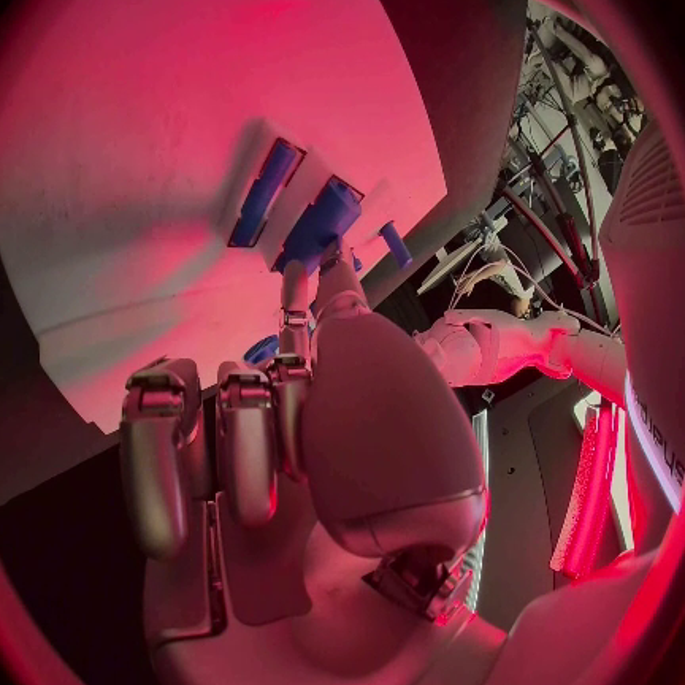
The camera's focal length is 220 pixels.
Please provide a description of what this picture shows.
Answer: Under strong pink and red lighting, a metallic robotic hand reaches toward blue pieces on a pale panel, with a robot body at the right and cables and equipment in the background.
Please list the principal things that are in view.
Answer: Robotic hand, blue pieces, pale panel, robot body, cables, red light
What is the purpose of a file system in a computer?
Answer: A file system organises how data is stored and retrieved on a storage device.
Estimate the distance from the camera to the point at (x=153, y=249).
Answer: 7.9 cm
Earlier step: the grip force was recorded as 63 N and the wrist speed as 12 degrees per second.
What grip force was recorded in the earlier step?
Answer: The recorded grip force was 63 N.
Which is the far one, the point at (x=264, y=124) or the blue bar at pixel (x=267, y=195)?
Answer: the blue bar at pixel (x=267, y=195)
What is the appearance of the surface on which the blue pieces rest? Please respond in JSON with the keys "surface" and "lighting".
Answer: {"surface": "pale, smooth panel", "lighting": "pink-red"}
